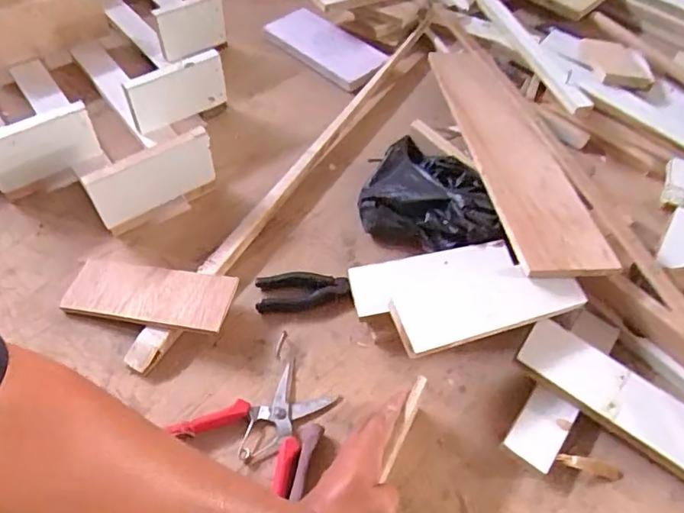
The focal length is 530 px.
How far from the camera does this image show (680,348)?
559 millimetres

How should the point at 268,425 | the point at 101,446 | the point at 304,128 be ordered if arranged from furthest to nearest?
the point at 304,128, the point at 268,425, the point at 101,446

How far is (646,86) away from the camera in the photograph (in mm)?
827

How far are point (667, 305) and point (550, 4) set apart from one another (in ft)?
2.01

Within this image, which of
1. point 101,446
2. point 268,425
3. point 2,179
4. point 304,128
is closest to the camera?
point 101,446

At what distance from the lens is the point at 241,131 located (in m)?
0.80

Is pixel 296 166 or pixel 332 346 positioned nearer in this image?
pixel 332 346

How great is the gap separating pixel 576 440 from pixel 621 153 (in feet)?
1.46

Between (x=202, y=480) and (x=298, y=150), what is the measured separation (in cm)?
51.0

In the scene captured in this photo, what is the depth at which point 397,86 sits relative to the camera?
85.5 centimetres

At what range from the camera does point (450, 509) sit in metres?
0.50

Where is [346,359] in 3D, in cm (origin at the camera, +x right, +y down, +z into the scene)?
(0.5, 11.5, 58.5)

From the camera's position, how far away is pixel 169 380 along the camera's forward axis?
0.56 metres

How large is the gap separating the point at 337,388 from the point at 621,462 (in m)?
0.29

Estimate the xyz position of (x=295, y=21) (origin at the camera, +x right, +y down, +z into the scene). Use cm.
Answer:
(-8.2, -40.9, 92.2)

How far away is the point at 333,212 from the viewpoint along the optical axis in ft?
2.33

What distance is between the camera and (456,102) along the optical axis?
808mm

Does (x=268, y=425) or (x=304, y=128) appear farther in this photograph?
(x=304, y=128)

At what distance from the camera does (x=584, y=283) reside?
58.1 centimetres

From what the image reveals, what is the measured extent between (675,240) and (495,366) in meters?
0.30

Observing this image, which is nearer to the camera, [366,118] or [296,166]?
[296,166]

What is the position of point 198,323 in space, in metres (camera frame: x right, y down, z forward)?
(-0.153, 0.071, 0.563)

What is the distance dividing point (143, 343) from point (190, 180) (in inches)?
8.55
